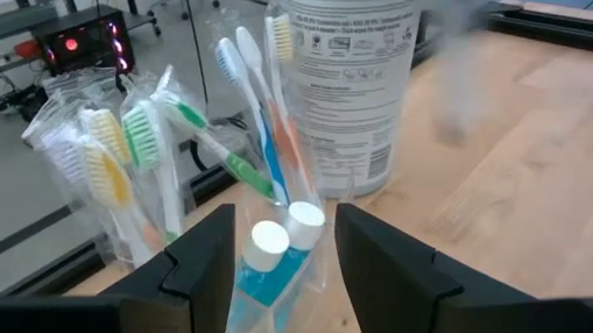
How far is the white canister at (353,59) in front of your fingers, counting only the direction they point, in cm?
16.8 centimetres

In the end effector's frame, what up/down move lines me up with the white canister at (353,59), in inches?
up 1.0 inches

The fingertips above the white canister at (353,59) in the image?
no

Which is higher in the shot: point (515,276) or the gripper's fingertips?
the gripper's fingertips

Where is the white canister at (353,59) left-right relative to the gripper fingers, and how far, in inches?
right 2.4 inches

